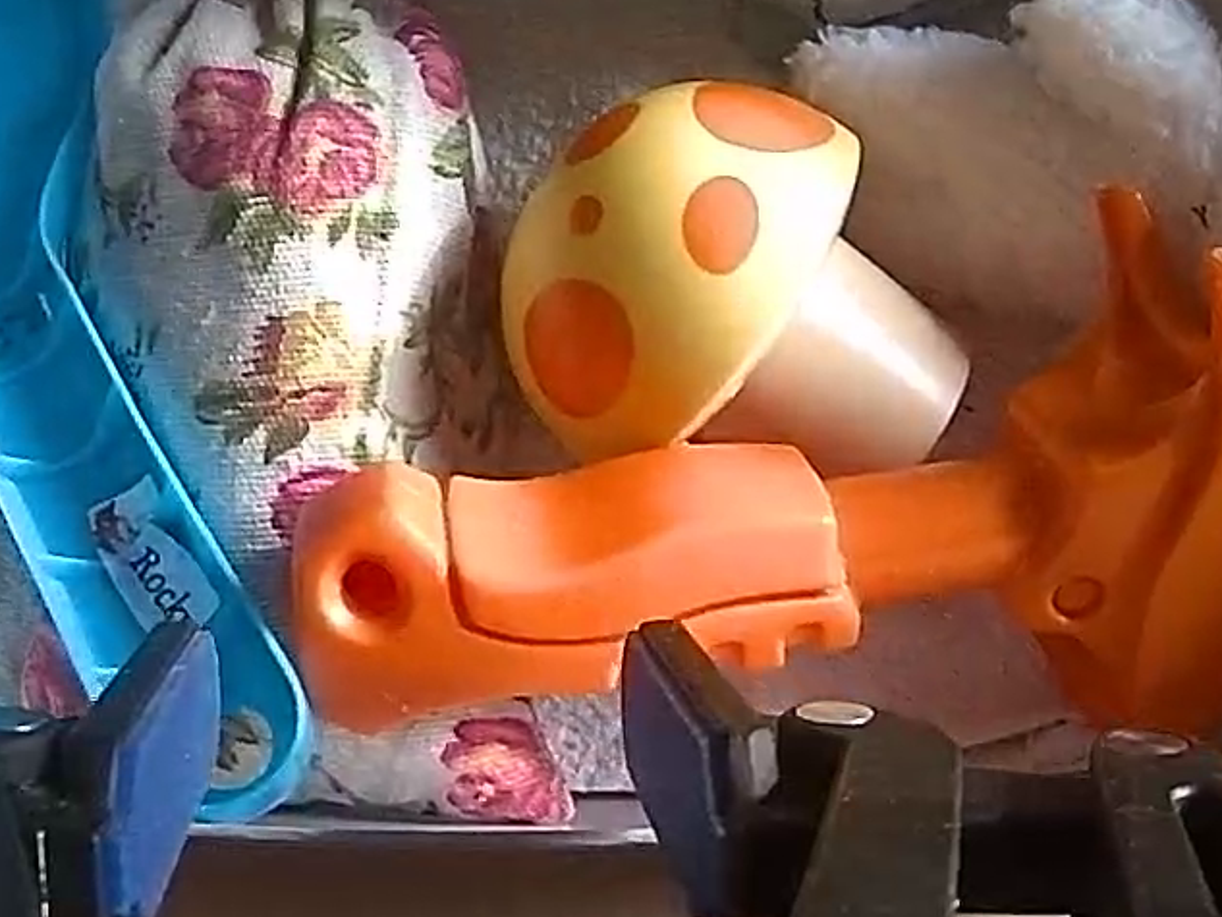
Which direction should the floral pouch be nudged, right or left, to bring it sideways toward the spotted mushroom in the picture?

right

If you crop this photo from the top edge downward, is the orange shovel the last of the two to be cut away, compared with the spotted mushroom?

yes

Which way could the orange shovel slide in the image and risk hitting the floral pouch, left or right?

left

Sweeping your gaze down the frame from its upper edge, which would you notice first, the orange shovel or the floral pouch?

the floral pouch

